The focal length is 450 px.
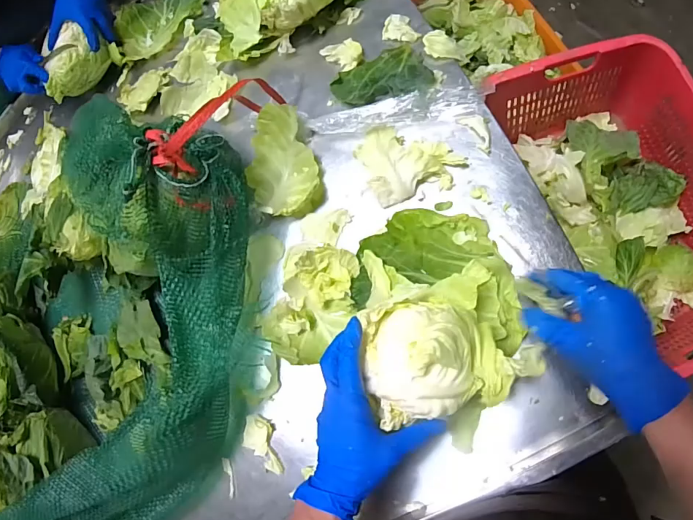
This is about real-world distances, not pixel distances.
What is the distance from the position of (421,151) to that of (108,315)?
0.50m

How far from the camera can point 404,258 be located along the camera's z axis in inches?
19.20

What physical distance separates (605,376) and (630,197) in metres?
0.69

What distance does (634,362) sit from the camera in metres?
0.28

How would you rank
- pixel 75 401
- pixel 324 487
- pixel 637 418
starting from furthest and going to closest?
pixel 75 401 > pixel 324 487 > pixel 637 418

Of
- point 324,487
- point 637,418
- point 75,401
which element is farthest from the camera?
point 75,401

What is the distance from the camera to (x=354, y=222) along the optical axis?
539mm

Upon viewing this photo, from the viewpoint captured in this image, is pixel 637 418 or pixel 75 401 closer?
pixel 637 418

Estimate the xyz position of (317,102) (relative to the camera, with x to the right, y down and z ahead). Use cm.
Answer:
(-4.7, -21.3, 59.0)

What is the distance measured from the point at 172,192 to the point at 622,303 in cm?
44.9

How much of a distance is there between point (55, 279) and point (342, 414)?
18.72 inches

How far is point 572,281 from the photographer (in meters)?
0.34

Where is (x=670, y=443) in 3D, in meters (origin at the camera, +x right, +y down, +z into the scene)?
(0.233, 0.133, 0.247)

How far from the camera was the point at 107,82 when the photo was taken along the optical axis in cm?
71.0

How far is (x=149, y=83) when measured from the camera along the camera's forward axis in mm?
671

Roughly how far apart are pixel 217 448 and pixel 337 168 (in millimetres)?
373

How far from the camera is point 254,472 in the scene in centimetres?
51.4

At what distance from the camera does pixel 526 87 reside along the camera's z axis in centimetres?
75.9

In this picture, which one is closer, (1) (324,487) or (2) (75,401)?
(1) (324,487)

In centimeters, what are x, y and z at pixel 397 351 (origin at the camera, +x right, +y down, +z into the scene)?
(4.3, 7.9, 38.2)

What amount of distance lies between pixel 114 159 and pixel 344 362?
338 millimetres

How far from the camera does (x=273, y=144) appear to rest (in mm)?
567
